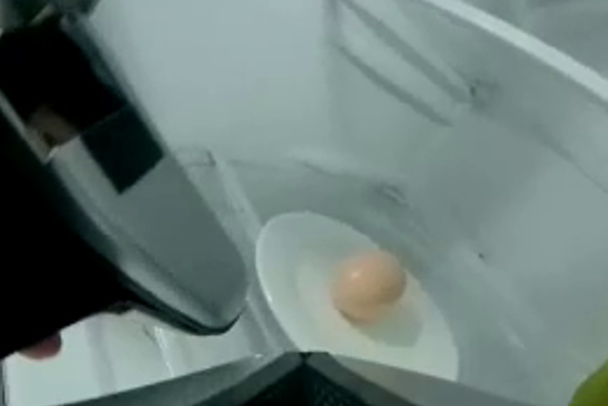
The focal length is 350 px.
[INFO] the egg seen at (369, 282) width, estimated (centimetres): 4.5
